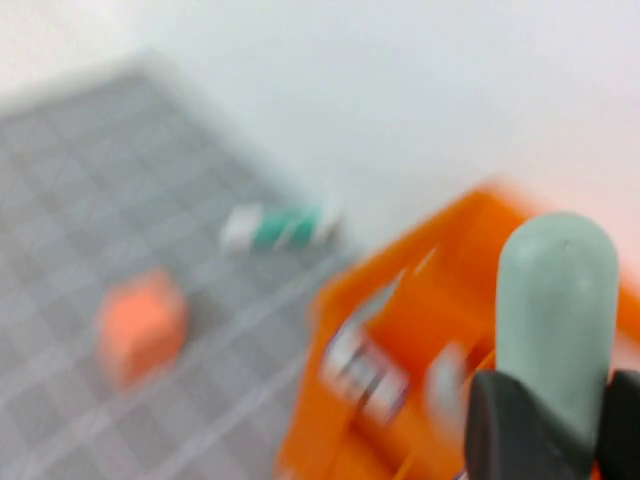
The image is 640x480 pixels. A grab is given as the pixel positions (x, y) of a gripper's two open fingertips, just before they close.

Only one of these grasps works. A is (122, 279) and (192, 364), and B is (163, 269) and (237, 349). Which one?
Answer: A

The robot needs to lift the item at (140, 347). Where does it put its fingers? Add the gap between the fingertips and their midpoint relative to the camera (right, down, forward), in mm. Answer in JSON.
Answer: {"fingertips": [[90, 357], [189, 302]], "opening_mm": 67, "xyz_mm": [-106, 45, 369]}

